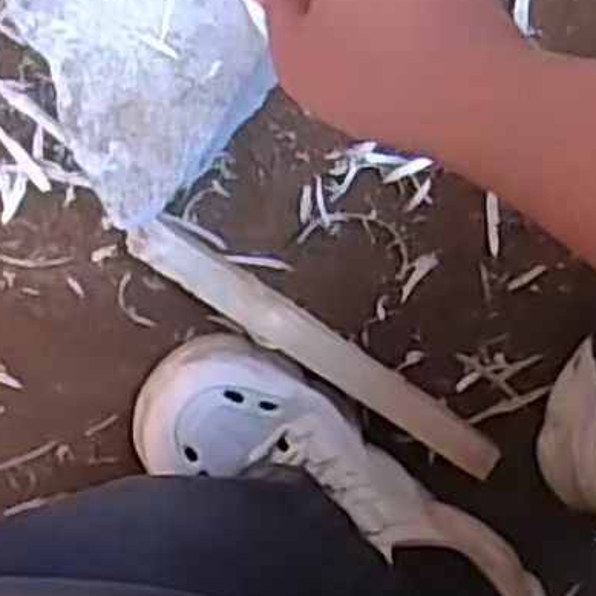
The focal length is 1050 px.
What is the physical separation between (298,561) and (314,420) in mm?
100

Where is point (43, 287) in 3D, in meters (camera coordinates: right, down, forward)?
(-0.138, -0.006, 0.590)

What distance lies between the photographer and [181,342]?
0.616 meters

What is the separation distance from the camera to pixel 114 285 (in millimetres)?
592

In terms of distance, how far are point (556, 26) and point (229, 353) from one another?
0.267m

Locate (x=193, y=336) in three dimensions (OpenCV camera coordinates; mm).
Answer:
(-59, 22, 616)

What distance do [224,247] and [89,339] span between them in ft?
0.297

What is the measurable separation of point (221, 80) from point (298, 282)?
0.544ft

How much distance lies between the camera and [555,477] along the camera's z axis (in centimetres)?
64.5

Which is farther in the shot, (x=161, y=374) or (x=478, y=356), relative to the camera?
(x=478, y=356)

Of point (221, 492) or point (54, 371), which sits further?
point (54, 371)

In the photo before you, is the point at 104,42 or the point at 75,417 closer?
the point at 104,42

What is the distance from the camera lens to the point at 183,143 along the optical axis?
49.3 cm

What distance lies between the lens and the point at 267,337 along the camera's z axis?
0.591m

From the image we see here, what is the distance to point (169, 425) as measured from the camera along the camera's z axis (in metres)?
0.582

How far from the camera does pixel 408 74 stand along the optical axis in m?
0.333

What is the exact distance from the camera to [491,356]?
2.168 feet

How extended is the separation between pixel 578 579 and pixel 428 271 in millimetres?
233

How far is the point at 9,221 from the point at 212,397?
0.477 ft

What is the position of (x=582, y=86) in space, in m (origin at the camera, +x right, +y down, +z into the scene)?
(0.082, -0.061, 0.292)

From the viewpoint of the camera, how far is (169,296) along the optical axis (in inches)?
23.91

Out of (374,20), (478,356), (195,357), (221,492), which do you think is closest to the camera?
(374,20)

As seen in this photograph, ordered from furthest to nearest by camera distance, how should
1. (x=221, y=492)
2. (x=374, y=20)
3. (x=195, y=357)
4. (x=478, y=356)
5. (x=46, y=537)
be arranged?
(x=478, y=356)
(x=195, y=357)
(x=221, y=492)
(x=46, y=537)
(x=374, y=20)
